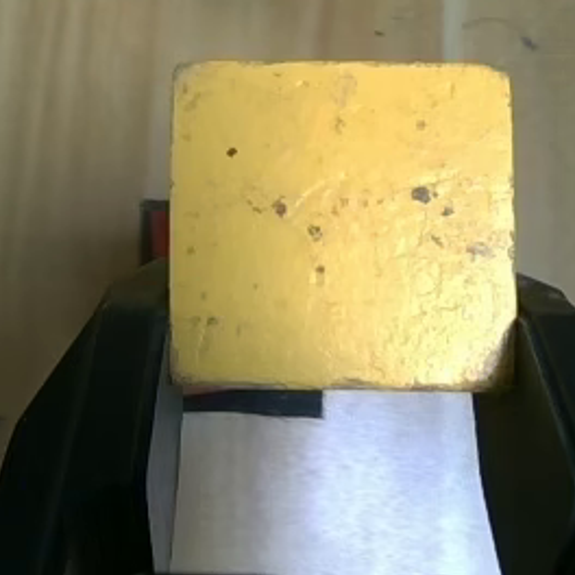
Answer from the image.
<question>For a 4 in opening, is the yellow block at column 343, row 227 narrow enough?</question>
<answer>yes</answer>
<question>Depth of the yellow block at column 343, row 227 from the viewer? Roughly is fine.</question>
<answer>Its depth is about 10 cm.</answer>
